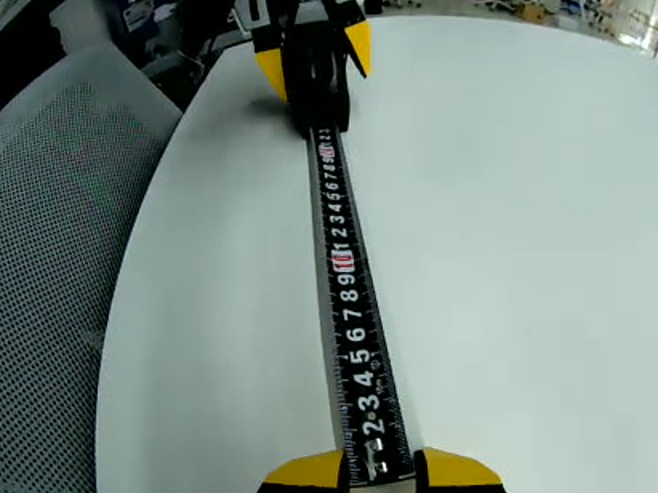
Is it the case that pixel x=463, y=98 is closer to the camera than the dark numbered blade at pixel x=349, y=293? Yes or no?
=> No.
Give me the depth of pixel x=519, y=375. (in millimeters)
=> 127
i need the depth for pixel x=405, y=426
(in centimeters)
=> 12.4
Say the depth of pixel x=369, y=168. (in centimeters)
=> 22.4
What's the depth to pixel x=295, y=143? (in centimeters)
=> 25.8
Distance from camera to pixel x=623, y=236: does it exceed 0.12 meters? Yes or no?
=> Yes.
